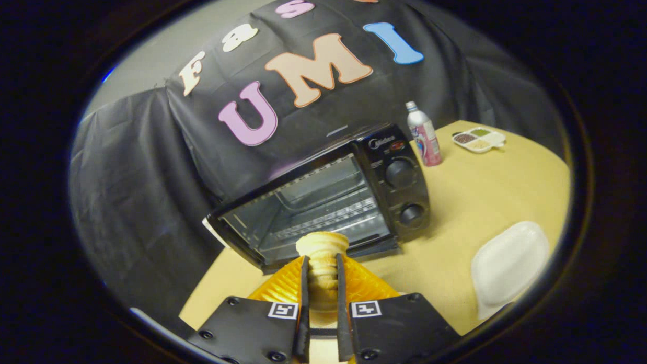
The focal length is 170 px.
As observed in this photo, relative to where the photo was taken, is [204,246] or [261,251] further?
[204,246]

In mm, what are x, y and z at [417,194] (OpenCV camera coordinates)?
(122, 18, 197)

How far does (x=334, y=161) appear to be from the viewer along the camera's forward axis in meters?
0.20

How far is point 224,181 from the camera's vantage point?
0.85m

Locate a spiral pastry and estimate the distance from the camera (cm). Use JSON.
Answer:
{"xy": [323, 251], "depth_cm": 13.2}

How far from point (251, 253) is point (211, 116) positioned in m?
0.80

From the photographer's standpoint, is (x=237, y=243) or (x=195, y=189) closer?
(x=237, y=243)

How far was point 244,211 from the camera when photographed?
0.31m

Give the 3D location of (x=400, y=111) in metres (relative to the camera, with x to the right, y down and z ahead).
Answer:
(0.290, -0.312, 0.556)

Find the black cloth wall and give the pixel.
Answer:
(142, 178)

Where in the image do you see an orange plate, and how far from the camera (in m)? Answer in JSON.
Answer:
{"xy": [367, 285], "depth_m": 0.083}

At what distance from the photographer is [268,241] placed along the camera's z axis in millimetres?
324

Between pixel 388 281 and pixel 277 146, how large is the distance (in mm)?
679

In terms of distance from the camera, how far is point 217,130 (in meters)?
0.71

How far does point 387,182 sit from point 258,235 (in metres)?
0.27

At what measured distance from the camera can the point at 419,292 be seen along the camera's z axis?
0.499 ft

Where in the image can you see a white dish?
(508,264)

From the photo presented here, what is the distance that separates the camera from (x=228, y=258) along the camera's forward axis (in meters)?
0.46

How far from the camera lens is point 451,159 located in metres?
0.38

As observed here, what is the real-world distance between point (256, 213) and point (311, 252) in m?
0.25

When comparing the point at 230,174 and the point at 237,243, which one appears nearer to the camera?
the point at 237,243

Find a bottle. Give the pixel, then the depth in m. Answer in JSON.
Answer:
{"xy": [425, 136], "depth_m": 0.367}

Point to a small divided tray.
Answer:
[480, 139]
